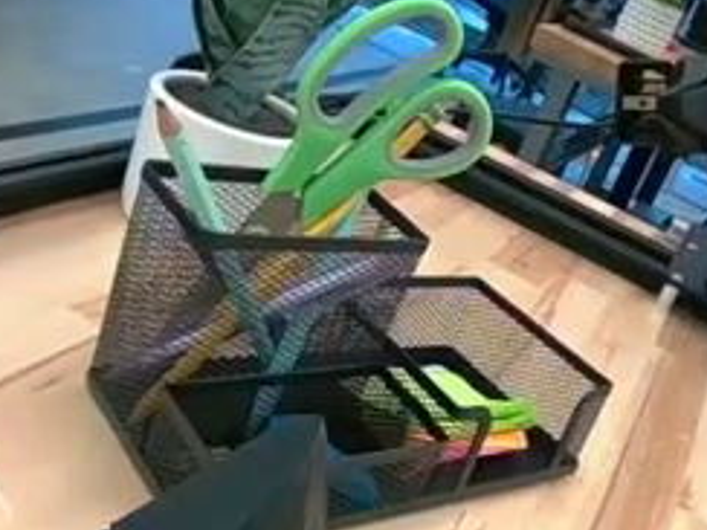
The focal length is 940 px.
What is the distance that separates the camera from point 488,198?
79.5 centimetres

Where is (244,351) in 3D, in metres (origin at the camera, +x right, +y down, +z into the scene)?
(-0.041, 0.034, 0.368)

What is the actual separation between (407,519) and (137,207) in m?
0.164

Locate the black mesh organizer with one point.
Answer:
[207,328]

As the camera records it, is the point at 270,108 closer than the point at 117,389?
No

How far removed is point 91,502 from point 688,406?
1.252 ft

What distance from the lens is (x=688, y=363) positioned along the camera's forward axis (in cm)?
63.4

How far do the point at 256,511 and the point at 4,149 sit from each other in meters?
2.772

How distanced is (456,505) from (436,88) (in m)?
0.177

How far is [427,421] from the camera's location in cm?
39.1

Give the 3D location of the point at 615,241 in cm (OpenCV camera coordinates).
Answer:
(22.1, -1.9, 77.0)

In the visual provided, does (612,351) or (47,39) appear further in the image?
(47,39)

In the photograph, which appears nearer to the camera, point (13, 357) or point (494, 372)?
point (13, 357)

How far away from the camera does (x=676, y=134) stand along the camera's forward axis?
59.5 cm

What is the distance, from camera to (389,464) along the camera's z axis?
368 millimetres

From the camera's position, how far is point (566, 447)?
422mm

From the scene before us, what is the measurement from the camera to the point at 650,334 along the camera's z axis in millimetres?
661

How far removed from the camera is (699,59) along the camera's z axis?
57.8cm
